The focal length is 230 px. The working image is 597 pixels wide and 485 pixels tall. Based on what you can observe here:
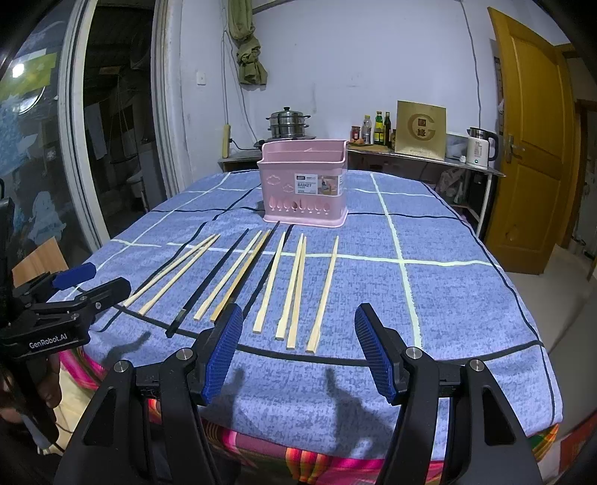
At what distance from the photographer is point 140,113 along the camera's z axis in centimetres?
201.0

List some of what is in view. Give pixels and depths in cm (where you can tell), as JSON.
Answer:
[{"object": "black chopstick", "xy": [201, 290], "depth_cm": 25.8}, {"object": "yellow door", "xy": [530, 142]}, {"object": "basket", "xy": [304, 185], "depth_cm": 36.1}]

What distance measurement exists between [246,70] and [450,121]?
1.592 metres

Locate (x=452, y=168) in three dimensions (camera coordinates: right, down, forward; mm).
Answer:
(1016, -534, 1180)

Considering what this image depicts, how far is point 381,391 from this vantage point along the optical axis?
0.227 ft

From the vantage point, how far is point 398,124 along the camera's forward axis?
104.1 centimetres

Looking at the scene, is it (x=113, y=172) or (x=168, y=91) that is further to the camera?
(x=113, y=172)

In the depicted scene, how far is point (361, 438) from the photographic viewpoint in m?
0.099

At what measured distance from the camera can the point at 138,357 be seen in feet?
0.548

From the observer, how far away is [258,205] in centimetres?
48.4

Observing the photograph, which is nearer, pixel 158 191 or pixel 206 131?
pixel 206 131

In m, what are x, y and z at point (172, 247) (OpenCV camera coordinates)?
(-0.211, -0.004, 0.348)

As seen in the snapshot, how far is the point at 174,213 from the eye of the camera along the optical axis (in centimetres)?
49.6

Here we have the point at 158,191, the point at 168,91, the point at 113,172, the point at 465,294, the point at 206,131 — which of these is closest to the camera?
the point at 465,294

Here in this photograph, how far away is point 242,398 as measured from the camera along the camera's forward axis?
0.123 m

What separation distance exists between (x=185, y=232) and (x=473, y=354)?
460 mm

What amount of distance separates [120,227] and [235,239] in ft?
9.330

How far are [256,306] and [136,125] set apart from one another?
3208mm
